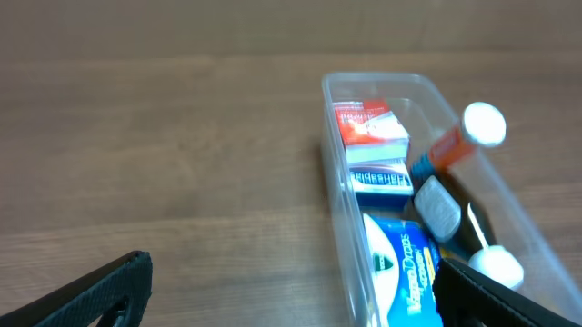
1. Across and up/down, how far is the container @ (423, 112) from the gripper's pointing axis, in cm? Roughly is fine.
16 cm to the right, 3 cm down.
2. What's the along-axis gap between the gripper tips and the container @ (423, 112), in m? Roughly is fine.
Approx. 0.28 m.
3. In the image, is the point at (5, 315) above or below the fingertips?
Below.
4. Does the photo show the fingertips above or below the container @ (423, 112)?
Below.
